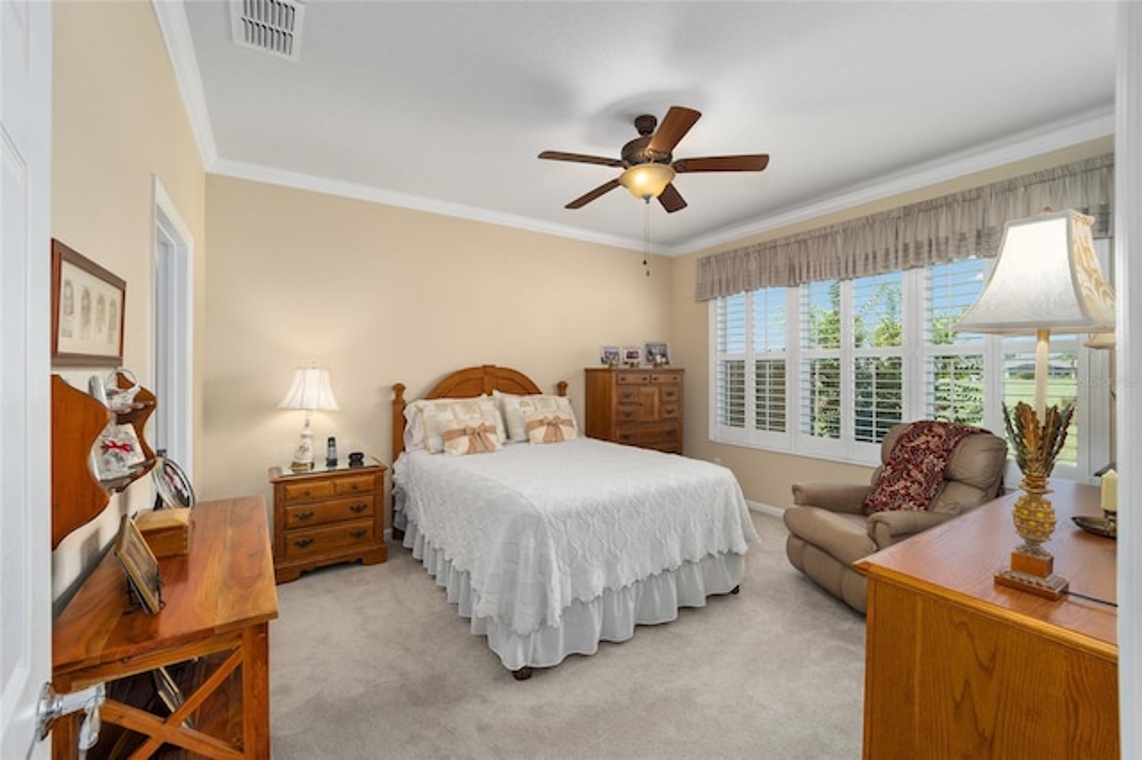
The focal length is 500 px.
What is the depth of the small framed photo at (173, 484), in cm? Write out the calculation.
Edges: (162, 453), (162, 508)
Real span ≈ 20.4 cm
Apparent span = 508 − 453 = 55 px
Distance = focal length × real span ÷ apparent span = 500 × 20.4 ÷ 55 = 185.5 cm
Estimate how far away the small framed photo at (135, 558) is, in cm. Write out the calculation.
Edges: (120, 520), (159, 611)
Real span ≈ 23.1 cm
Apparent span = √((159 − 120)² + (611 − 520)²) = 99 px
Distance = focal length × real span ÷ apparent span = 500 × 23.1 ÷ 99 = 116.7 cm
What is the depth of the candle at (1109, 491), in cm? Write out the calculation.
Edges: (1109, 469), (1109, 513)
Real span ≈ 12.8 cm
Apparent span = 513 − 469 = 44 px
Distance = focal length × real span ÷ apparent span = 500 × 12.8 ÷ 44 = 145.5 cm
